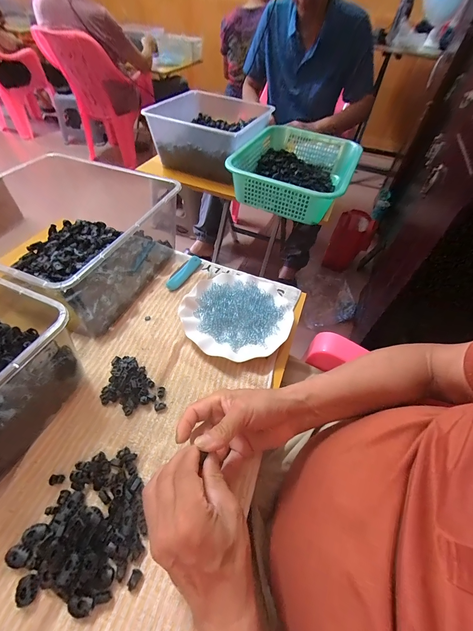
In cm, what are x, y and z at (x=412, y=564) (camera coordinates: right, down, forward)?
(13.7, 19.4, 21.0)

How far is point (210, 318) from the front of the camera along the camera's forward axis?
0.45 meters

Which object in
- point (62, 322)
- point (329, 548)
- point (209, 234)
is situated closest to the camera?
point (329, 548)

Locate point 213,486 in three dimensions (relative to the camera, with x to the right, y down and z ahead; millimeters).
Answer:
(-22, 164, 259)

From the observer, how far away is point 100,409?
363mm

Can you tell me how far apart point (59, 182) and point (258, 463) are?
1.77 metres

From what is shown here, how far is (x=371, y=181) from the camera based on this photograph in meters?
2.22

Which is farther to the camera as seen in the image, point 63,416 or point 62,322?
point 63,416

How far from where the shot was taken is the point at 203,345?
16.33 inches

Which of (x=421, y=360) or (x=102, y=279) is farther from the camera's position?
(x=102, y=279)

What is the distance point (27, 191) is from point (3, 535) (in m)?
1.72

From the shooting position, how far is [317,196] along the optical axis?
0.61 meters

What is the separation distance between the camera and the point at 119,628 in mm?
245

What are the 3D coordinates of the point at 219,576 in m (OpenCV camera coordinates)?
(-0.013, 0.206, 0.212)

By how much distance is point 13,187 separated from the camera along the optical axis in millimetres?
1423

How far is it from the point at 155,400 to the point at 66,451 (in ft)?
0.38

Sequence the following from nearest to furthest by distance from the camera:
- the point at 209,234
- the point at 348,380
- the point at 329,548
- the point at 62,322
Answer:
1. the point at 329,548
2. the point at 62,322
3. the point at 348,380
4. the point at 209,234

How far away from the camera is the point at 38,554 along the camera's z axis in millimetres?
266

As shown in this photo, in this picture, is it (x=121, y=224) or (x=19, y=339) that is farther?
(x=121, y=224)

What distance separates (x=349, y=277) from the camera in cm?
136.3

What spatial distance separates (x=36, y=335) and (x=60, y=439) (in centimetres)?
13.7

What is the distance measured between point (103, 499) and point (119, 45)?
80.82 inches

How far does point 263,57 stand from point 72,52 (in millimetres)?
1042
